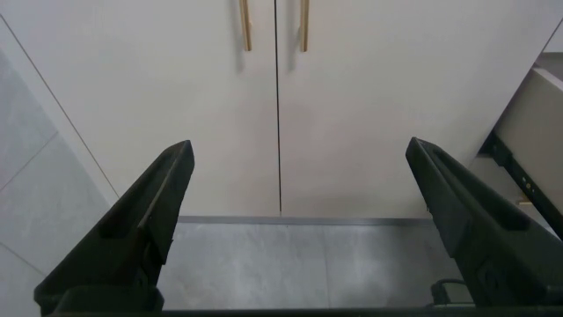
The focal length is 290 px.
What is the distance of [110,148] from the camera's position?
608 millimetres

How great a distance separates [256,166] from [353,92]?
26.5 centimetres

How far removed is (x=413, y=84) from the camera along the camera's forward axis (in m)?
0.493

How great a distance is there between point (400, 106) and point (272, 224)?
21.00 inches

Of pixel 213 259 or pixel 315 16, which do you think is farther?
pixel 213 259

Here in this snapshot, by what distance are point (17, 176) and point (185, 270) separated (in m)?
0.453

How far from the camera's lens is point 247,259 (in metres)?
0.822

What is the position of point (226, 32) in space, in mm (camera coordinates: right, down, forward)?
(-86, -200, 437)

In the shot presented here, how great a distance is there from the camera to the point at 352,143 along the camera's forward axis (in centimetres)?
59.1

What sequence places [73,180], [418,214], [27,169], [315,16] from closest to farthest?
[315,16] < [27,169] < [73,180] < [418,214]

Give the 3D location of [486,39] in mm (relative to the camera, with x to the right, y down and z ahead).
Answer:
(314, -190, 435)

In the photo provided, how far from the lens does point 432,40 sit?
0.439m

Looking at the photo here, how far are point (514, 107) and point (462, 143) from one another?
0.346 feet

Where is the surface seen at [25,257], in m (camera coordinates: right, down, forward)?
(-0.473, 0.174, 0.516)

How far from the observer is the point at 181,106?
534 millimetres

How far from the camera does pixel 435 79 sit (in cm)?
48.5

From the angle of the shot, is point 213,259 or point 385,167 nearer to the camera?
point 385,167

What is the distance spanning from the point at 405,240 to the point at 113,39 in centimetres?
86.1

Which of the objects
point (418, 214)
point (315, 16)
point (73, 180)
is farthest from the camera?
point (418, 214)

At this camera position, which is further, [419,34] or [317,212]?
[317,212]

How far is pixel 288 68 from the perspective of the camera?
477 millimetres

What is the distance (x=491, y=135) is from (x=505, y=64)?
6.50 inches

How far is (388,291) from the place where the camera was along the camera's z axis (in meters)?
0.746
